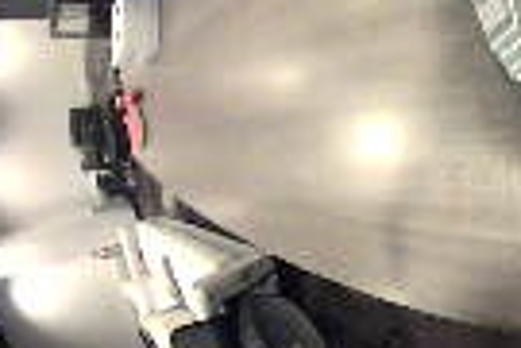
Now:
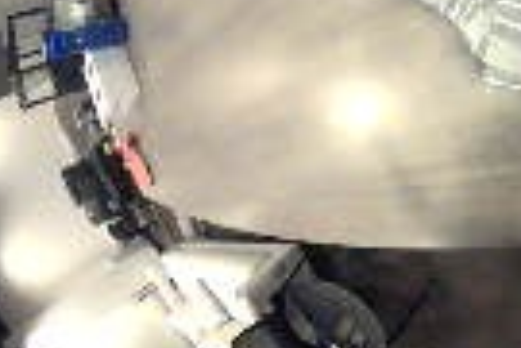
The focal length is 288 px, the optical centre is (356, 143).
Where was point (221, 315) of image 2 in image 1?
[175, 300]
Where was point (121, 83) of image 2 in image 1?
[144, 33]
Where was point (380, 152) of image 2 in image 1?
[380, 187]
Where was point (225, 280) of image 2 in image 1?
[189, 267]
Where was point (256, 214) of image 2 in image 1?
[231, 211]
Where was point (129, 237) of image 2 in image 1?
[113, 194]
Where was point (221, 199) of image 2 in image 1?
[203, 183]
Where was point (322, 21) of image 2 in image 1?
[360, 18]
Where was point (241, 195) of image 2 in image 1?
[222, 185]
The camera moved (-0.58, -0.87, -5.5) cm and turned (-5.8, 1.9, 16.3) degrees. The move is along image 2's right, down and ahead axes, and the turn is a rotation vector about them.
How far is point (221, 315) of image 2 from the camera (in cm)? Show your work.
Match in image 1: (175, 300)
Lens distortion: too large to triangulate
Depth ≈ 183.3 cm
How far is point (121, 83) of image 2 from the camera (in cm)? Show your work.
Match in image 1: (144, 33)
Lens distortion: too large to triangulate
Depth ≈ 62.0 cm
